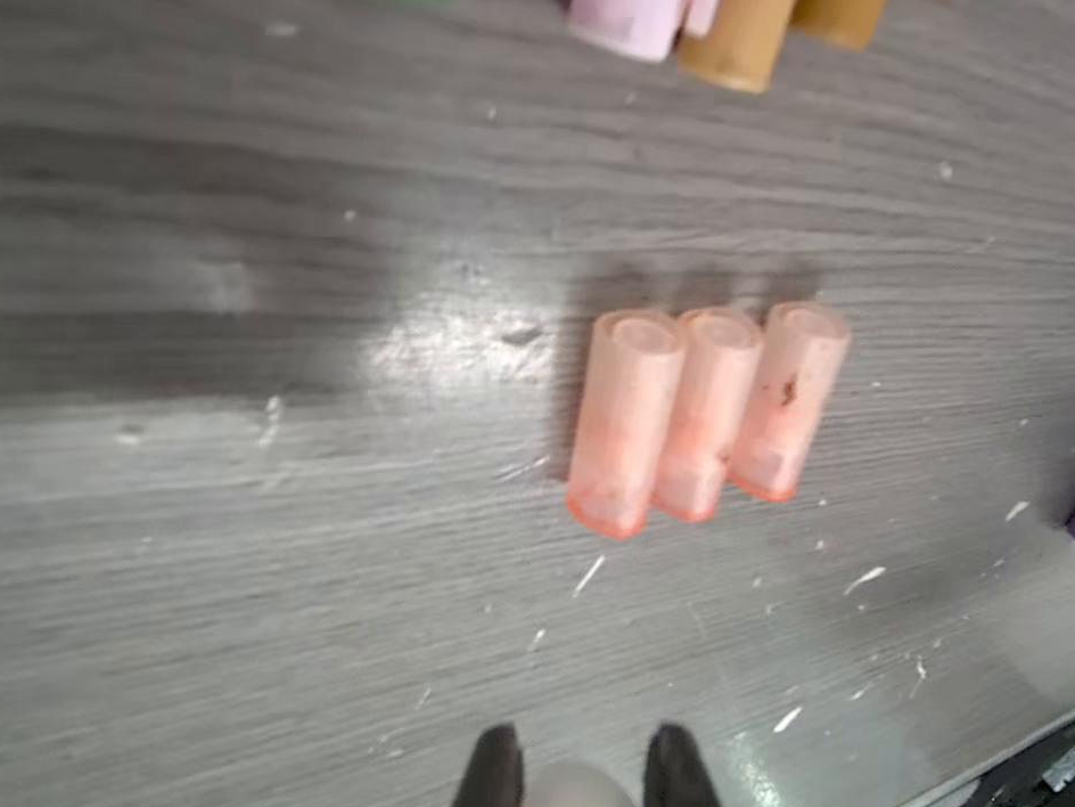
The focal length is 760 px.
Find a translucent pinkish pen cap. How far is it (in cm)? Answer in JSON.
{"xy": [804, 332], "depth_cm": 14.1}
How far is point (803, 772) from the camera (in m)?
0.288
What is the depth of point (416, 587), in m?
0.137
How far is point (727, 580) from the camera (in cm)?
19.0
